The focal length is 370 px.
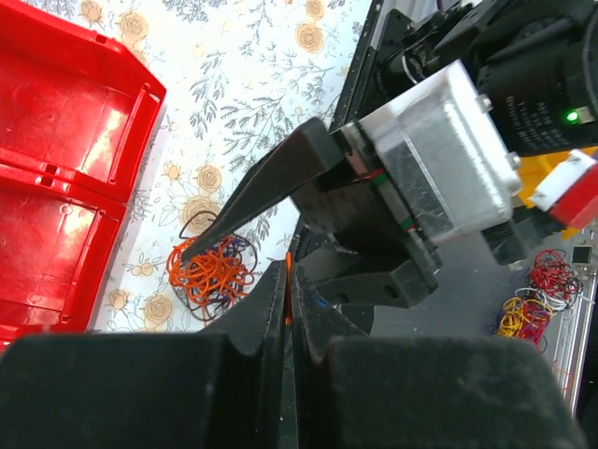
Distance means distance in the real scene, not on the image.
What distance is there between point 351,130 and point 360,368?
132mm

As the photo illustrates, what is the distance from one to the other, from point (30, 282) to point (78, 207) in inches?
3.13

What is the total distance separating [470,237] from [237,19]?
438 millimetres

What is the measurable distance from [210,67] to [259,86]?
0.189ft

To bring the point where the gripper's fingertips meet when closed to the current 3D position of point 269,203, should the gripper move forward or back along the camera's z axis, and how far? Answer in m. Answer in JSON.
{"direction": "forward", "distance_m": 0.035}

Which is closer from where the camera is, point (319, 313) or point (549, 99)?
point (319, 313)

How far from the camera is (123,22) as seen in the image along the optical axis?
0.370 m

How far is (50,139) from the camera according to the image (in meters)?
0.338

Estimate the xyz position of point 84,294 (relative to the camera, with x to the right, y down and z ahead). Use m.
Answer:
(-0.179, 0.057, 0.314)

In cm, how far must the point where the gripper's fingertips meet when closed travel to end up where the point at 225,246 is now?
26.2

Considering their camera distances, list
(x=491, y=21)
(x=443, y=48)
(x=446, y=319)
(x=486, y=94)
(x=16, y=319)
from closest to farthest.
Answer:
(x=486, y=94)
(x=491, y=21)
(x=443, y=48)
(x=16, y=319)
(x=446, y=319)

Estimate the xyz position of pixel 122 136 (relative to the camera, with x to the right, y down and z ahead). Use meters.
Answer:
(-0.153, -0.083, 0.329)

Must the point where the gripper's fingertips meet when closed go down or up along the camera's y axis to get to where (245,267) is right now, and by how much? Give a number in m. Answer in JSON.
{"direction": "down", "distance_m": 0.027}

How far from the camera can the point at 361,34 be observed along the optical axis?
1.591 feet

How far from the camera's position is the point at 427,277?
0.164 metres

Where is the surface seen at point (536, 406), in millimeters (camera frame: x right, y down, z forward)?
(20, 15, 30)

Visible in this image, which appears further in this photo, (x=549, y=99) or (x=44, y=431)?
(x=549, y=99)

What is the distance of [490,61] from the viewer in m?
0.177

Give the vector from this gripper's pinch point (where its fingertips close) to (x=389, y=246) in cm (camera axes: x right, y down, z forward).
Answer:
(4.7, -0.9, 2.3)

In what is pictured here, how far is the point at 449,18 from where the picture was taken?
35.0cm

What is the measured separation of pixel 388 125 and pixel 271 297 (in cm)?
8.2

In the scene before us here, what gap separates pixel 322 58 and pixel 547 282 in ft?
1.545

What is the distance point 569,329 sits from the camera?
2.032ft

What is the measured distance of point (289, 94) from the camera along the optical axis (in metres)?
0.440

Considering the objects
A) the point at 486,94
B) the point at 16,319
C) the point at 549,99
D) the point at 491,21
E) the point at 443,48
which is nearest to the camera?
the point at 549,99

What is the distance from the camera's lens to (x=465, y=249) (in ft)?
1.790
